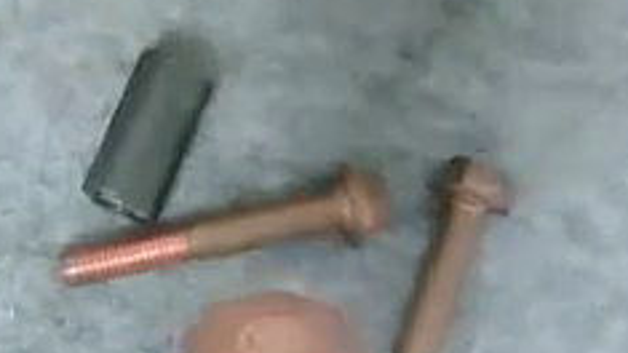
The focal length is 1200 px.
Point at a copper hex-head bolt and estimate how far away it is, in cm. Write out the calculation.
Position in the image: (351, 209)
Opposite edges: (76, 285), (387, 194)
Span in pixels = √((387 − 76)² + (285 − 194)²) = 324 px
True span ≈ 7.2 cm
Distance from the camera = focal length × true span ÷ span in pixels = 1200 × 7.2 ÷ 324 = 26.7 cm
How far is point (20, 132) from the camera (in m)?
0.266
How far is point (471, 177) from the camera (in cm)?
27.7
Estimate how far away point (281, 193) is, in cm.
28.1
